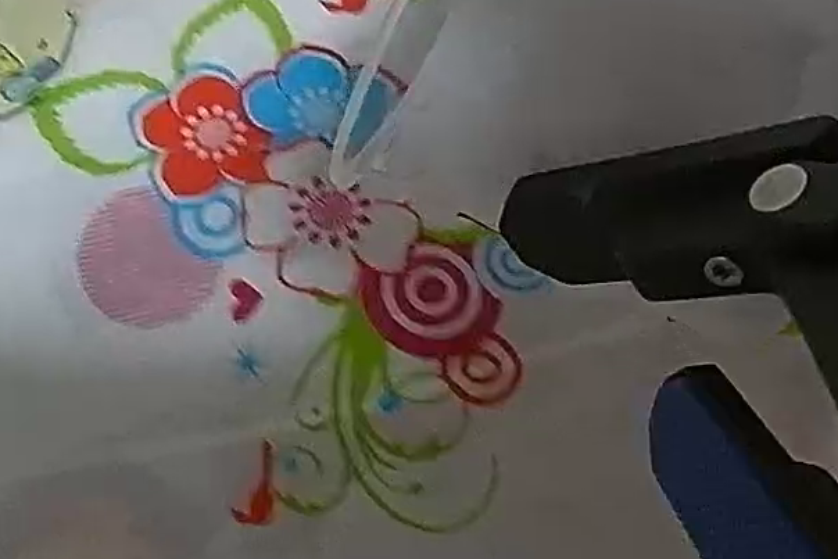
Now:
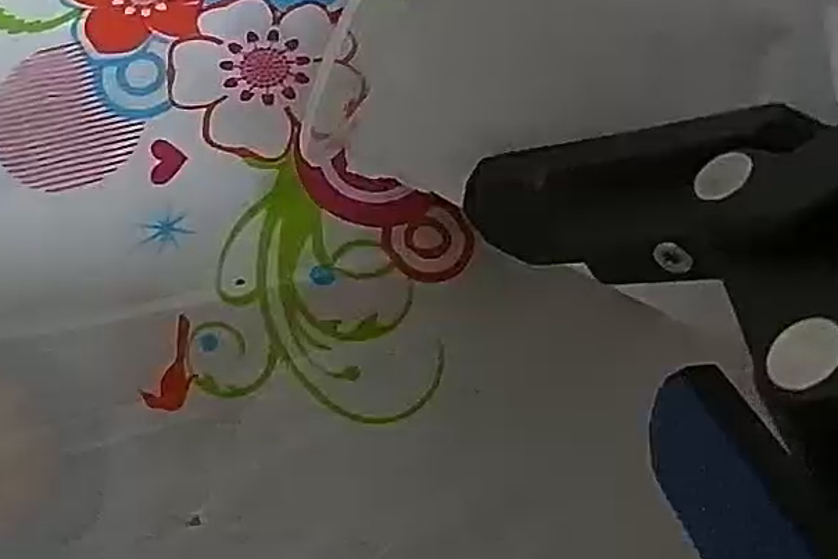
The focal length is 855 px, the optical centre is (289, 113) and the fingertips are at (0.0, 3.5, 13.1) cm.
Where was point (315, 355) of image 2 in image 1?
[384, 474]
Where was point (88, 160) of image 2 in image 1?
[171, 298]
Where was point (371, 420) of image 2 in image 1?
[435, 529]
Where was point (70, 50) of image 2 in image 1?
[147, 192]
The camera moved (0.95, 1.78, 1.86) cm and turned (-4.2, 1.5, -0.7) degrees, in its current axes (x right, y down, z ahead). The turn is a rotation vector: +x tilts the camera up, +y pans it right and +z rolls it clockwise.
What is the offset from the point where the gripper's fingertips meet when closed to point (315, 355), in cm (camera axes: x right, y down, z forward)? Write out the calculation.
In image 1: (384, 474)
Lens distortion: too large to triangulate
Depth ≈ 14.5 cm
Right of the camera = (x − centre x) × depth / focal length = (315 − 289) × 14.5 / 855 = 0.4 cm
Down from the camera = (y − centre y) × depth / focal length = (355 − 113) × 14.5 / 855 = 4.1 cm
Offset = (right, down, depth) − fingertips = (0.4, 4.1, 14.5) − (0.0, 3.5, 13.1) = (0.4, 0.6, 1.4) cm
Would closing now pinch that exact spot? maybe
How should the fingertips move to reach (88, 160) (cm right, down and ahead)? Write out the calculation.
In image 1: (171, 298)
Lens distortion: small
Without the rotation = (171, 298) rotated by (4.2, -1.5, 0.7) degrees = (148, 232)
Parallax in y = 232 − 160 = 72 px
Pixels from centre = 232 − 113 = 119 px
Depth = (focal length × move down − pixels from centre × move ahead) / parallax = (855 × 1.78 − 119 × 1.86) / 72 = (1521.9 − 221.34) / 72 = 1300.56 / 72 = 18.1 cm
Right of the camera = (x − centre x) × depth / focal length = (88 − 289) × 18.1 / 855 = -4.3 cm
Down from the camera = (y − centre y) × depth / focal length = (160 − 113) × 18.1 / 855 = 1.0 cm
Offset = (right, down, depth) − fingertips = (-4.3, 1.0, 18.1) − (0.0, 3.5, 13.1) = (-4.3, -2.5, 5.0) cm
Would closing now pinch that exact spot? no
